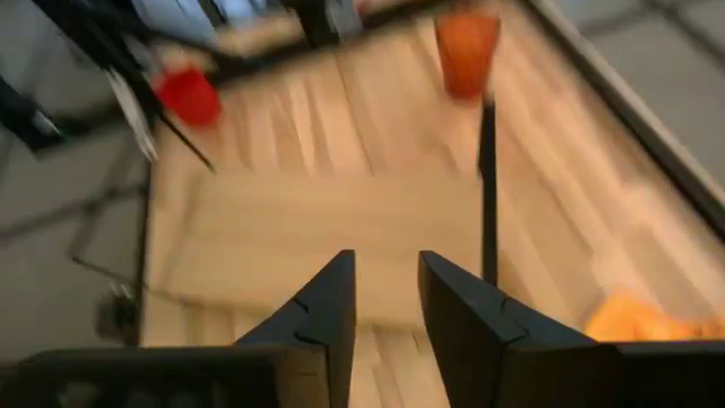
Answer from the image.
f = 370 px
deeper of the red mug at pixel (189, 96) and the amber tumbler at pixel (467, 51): red mug
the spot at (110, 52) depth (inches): 23.9
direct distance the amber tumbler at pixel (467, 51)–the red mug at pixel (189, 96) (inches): 18.5
